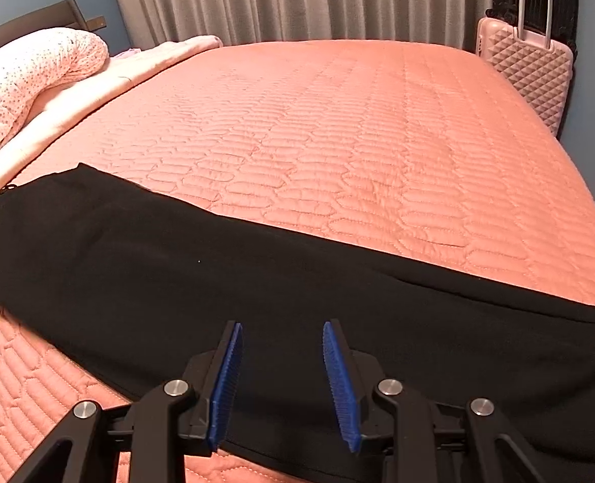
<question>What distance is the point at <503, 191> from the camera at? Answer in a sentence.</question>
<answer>The camera sees the point at <503, 191> at a depth of 11.7 inches.</answer>
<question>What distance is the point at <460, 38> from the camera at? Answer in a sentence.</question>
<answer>The camera sees the point at <460, 38> at a depth of 42.4 inches.</answer>
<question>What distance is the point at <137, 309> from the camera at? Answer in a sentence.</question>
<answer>The camera sees the point at <137, 309> at a depth of 7.8 inches.</answer>
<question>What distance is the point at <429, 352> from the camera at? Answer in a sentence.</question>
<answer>The camera sees the point at <429, 352> at a depth of 7.2 inches.</answer>
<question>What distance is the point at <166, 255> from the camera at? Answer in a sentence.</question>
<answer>The camera sees the point at <166, 255> at a depth of 9.1 inches.</answer>
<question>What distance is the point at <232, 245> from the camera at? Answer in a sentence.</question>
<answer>The camera sees the point at <232, 245> at a depth of 9.7 inches.</answer>
